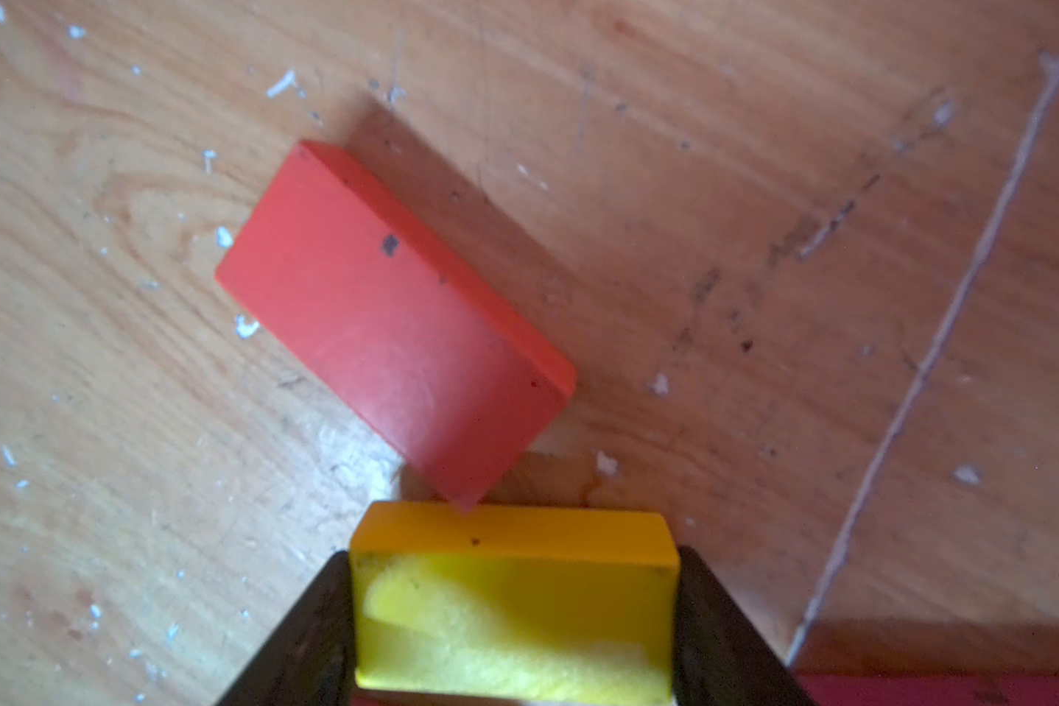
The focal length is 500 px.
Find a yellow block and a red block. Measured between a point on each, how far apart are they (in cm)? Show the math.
Yellow block: at (504, 601), depth ~ 8.3 cm
Red block: at (336, 266), depth ~ 8.8 cm
Difference in the image plane ~ 6.1 cm
Depth difference = 8.8 - 8.3 = 0.5 cm
Distance = sqrt(difference in the image plane**2 + depth difference**2) = sqrt(6.1**2 + 0.5**2) = 6.1 cm
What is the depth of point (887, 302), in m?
0.088
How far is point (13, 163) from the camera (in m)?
0.116
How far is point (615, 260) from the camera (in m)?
0.095
